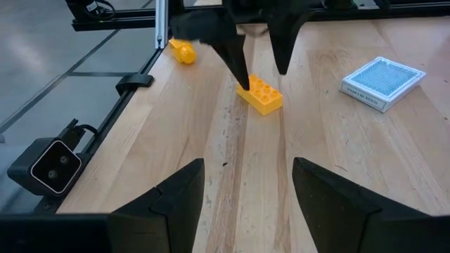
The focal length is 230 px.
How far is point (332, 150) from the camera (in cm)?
25.2
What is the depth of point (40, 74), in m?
2.018
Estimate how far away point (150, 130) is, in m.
0.300
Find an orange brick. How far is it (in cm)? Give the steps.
Pixel: (263, 97)
Endpoints: (251, 104), (268, 84)
Size in pixels = sqrt((268 - 251)^2 + (104 - 84)^2) = 26 px
Actual size ≈ 3.6 cm
Distance = focal length * actual size / size in pixels = 230 * 3.6 / 26 = 31.8 cm
